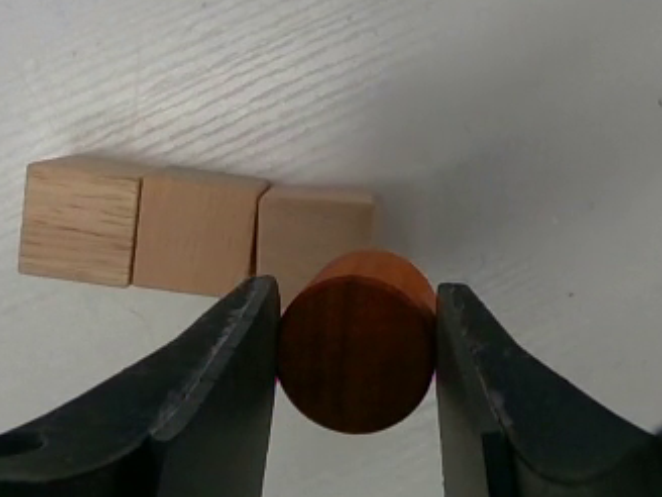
The gripper is over the light tan cube @ (x=307, y=225) and must go to the tan block @ (x=196, y=235). Which way across the image should it move, right or left?
a) left
b) right

a

Putting the light tan cube @ (x=307, y=225) into the spot the tan block @ (x=196, y=235) currently occupies means moving it which way in the image, left or right?
a) left
b) right

a

